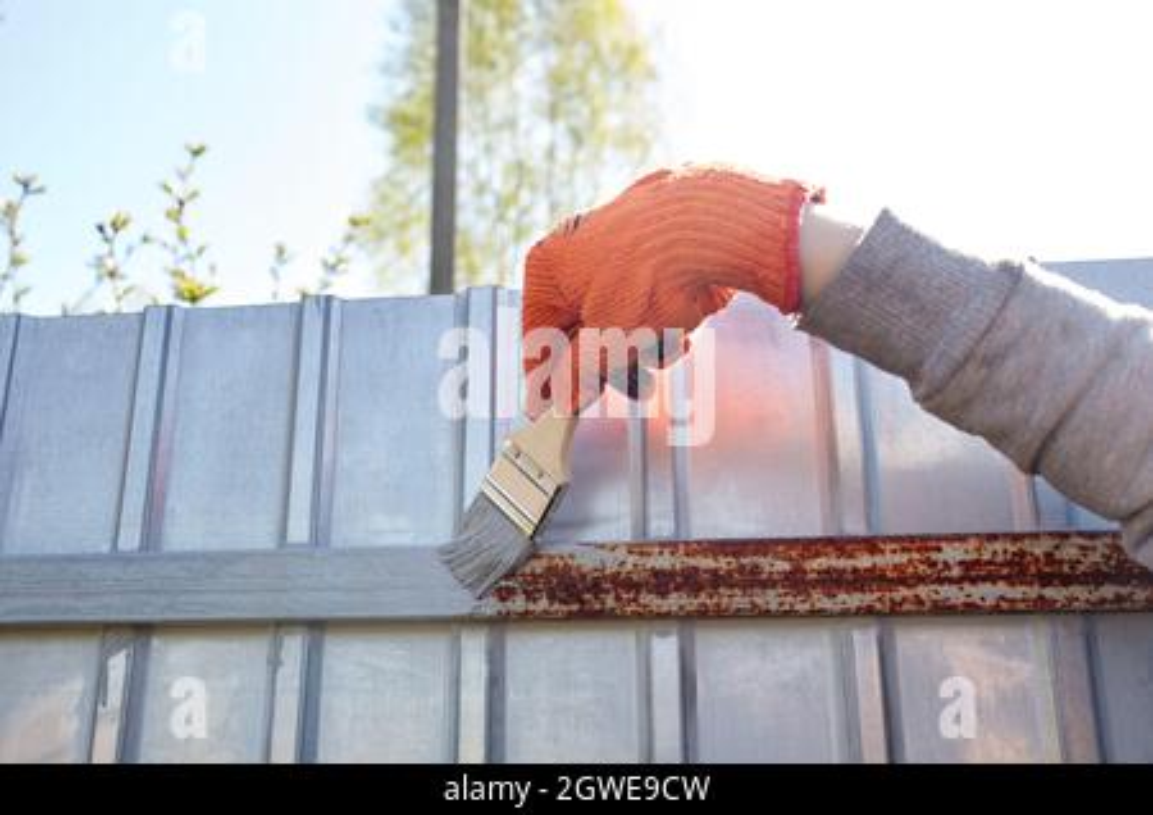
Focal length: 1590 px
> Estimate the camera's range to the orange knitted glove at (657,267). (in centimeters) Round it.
Approx. 75 cm.
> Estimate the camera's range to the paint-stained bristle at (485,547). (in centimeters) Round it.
Approx. 81 cm.
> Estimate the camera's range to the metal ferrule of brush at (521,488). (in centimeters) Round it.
Approx. 80 cm.
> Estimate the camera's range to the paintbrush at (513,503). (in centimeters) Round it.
Approx. 80 cm.
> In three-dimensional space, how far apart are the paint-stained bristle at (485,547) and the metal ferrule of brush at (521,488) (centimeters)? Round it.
Approx. 4 cm.
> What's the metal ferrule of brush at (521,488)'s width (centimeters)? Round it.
Approx. 4 cm.
